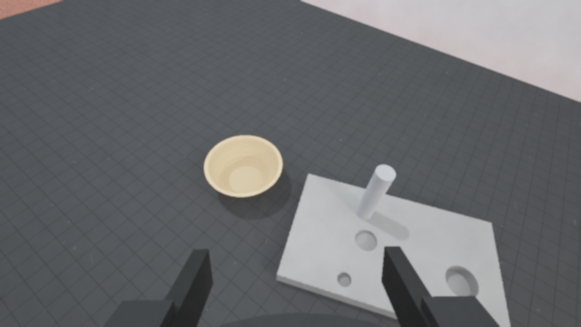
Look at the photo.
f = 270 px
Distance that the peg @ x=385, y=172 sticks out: 0.069 m
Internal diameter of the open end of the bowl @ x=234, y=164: 0.075 m
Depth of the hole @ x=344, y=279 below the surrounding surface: 0.007 m
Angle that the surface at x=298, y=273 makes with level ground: 0 deg
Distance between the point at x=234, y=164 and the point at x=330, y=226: 0.131 m
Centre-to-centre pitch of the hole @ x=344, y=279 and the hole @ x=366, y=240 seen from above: 0.044 m
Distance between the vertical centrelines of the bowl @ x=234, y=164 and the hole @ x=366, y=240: 0.144 m
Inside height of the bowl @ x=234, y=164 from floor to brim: 0.029 m
